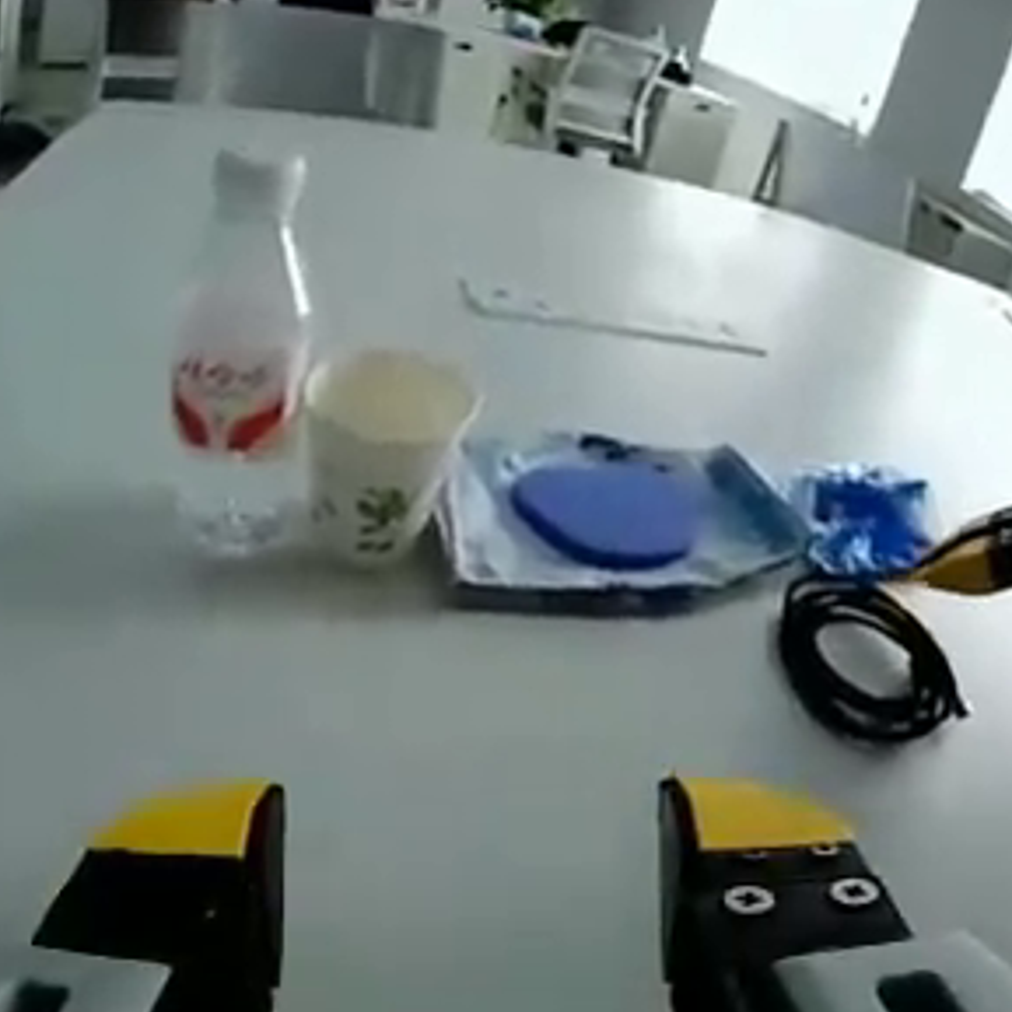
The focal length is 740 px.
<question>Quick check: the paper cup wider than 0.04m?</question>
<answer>Yes</answer>
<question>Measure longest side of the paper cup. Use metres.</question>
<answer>0.092</answer>
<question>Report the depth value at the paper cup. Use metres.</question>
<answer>0.305</answer>
